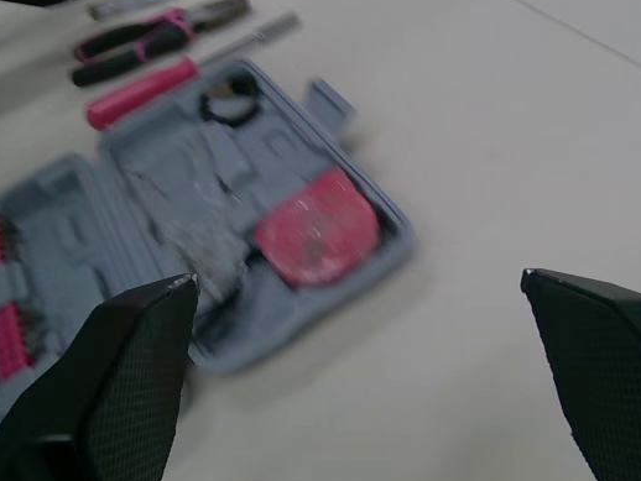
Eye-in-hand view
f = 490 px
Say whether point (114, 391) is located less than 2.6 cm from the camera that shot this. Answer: no
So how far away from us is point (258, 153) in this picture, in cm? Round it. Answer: 30 cm
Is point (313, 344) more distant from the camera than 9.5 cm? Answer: yes
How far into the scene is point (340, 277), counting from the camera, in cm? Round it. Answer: 23 cm
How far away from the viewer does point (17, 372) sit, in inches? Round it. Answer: 9 in
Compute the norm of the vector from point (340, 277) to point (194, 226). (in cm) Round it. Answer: 10 cm
